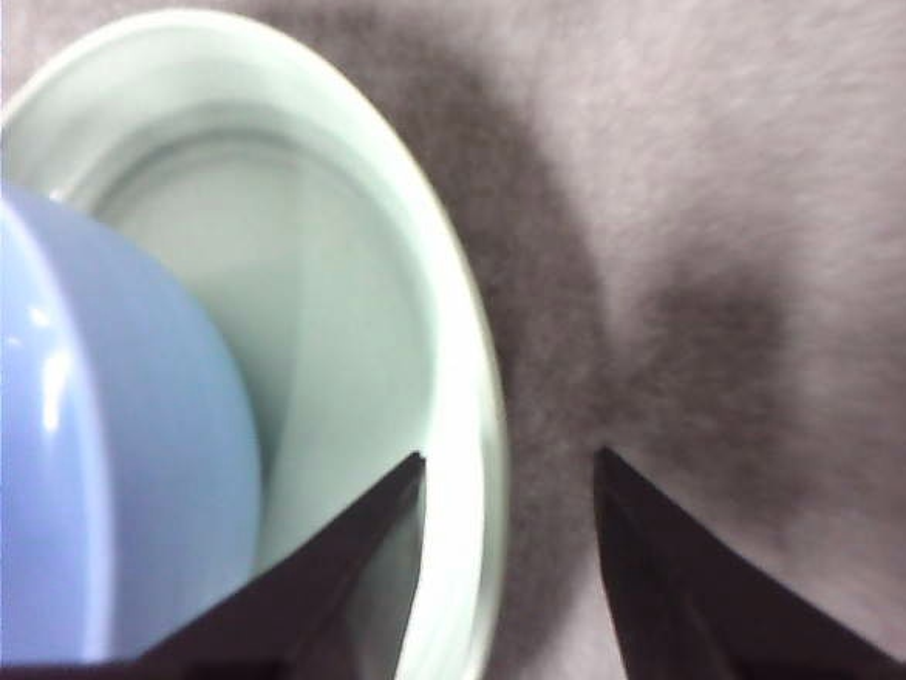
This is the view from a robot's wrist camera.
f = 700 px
**Question:** Should you shift left or right to be lined up with the bowl at pixel (132, 478)?
**Answer:** left

**Question:** How far left or right of the fingertips is the plate at pixel (190, 127)?
**Answer:** 3.0 inches to the left

**Question:** Determine the axial distance between the fingertips and the plate at pixel (190, 127).
**Answer:** 2.7 inches

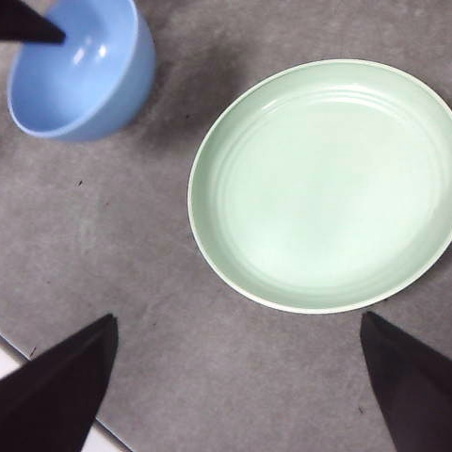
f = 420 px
**Question:** Should you shift left or right to be lined up with the green plate at pixel (329, 190)?
**Answer:** right

**Question:** How far left or right of the fingertips is the blue bowl at pixel (77, 89)?
**Answer:** 5.8 inches to the left

**Question:** Determine the axial distance between the fingertips and the blue bowl at pixel (77, 89).
**Answer:** 12.0 inches

